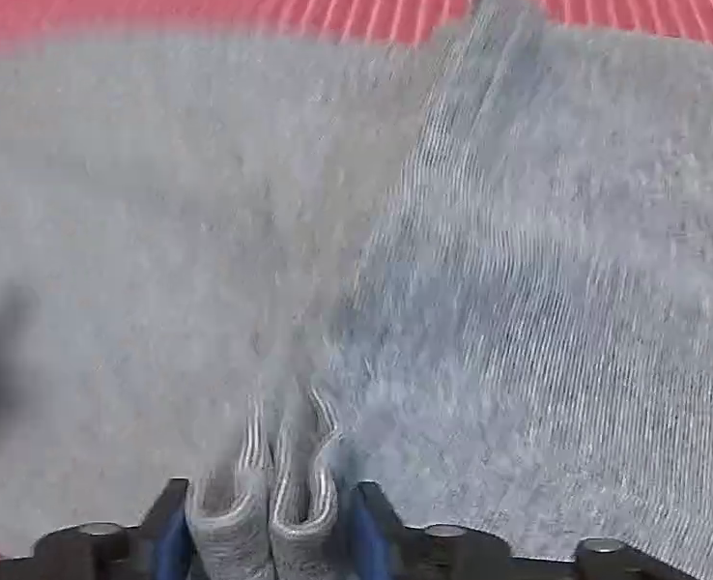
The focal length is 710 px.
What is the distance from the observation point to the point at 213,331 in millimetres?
189

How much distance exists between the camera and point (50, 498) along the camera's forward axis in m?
0.163

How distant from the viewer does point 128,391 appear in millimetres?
182

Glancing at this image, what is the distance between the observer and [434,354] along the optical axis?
17.2 centimetres

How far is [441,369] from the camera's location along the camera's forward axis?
0.170m

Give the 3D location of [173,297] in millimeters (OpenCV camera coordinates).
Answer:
(-50, 2, 200)

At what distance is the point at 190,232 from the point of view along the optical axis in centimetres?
21.6

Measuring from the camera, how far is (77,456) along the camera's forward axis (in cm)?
17.1

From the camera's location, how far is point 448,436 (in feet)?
0.525

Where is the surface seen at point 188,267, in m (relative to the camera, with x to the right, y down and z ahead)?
(-0.047, -0.007, 0.207)

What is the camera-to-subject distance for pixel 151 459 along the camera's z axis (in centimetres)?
16.7
